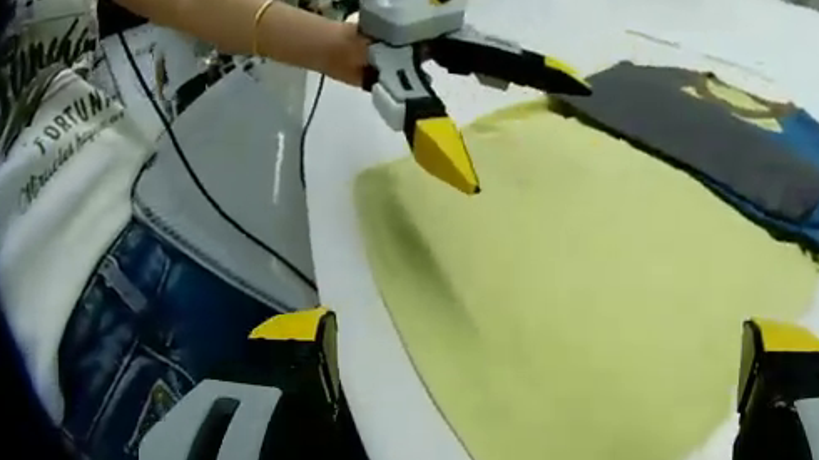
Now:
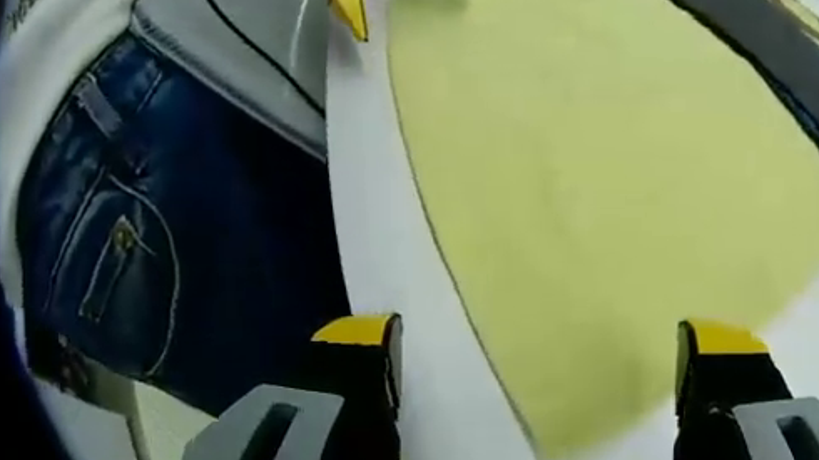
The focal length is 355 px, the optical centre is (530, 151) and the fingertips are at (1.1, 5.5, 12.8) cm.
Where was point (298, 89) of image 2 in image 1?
[288, 265]
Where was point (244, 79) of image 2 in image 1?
[239, 262]
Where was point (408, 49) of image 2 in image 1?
[378, 227]
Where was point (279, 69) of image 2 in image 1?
[267, 249]
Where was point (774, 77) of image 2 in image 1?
[714, 179]
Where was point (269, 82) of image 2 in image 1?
[261, 263]
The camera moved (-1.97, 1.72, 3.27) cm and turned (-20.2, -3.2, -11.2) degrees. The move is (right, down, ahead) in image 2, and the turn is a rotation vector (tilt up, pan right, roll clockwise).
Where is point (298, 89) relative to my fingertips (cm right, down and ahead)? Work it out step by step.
In image 1: (288, 265)
Lens distortion: too large to triangulate
Depth by eye ~ 23.1 cm
Right of the camera ~ -18.1 cm
Down from the camera ~ -4.9 cm
From the fingertips = (right, down, depth) - fingertips = (-18.1, -4.9, 23.1) - (1.1, 5.5, 12.8) = (-19.2, -10.4, 10.3) cm
Between the fingers? no
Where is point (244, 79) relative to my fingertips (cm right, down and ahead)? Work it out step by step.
In image 1: (239, 262)
Lens distortion: too large to triangulate
Depth by eye ~ 17.3 cm
Right of the camera ~ -18.7 cm
Down from the camera ~ -4.7 cm
From the fingertips = (right, down, depth) - fingertips = (-18.7, -4.7, 17.3) - (1.1, 5.5, 12.8) = (-19.8, -10.2, 4.5) cm
Between the fingers? no
